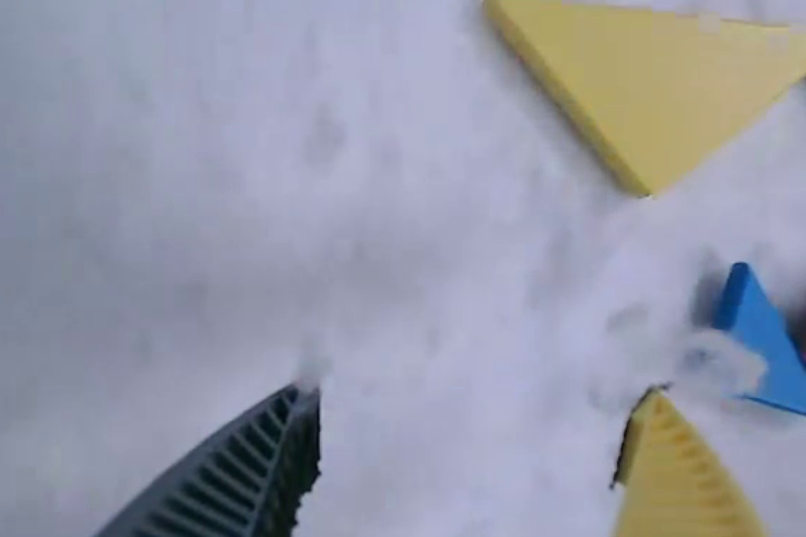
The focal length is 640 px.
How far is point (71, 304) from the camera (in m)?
0.166
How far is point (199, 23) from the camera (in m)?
0.162
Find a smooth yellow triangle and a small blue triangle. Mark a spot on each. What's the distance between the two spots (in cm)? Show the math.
Smooth yellow triangle: at (656, 85), depth ≈ 15.3 cm
Small blue triangle: at (747, 316), depth ≈ 14.9 cm
Offset in the image plane ≈ 5.7 cm
Depth offset = 15.3 − 14.9 = 0.4 cm
Distance = √(offset in the image plane² + depth offset²) = √(5.7² + 0.4²) = 5.7 cm
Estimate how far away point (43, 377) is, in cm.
16.7
